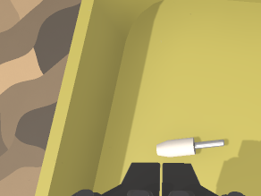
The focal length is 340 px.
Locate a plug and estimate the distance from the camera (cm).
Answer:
(184, 147), 19.7 cm

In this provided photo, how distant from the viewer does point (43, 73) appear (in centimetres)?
25.4

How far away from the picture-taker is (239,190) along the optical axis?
191 millimetres

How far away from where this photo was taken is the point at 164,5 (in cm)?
23.4

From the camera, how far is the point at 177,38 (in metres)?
0.226

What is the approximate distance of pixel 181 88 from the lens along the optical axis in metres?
0.217

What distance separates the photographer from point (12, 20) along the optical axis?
272 mm

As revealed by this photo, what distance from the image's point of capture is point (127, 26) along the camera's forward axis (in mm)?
232

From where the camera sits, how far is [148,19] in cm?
23.5
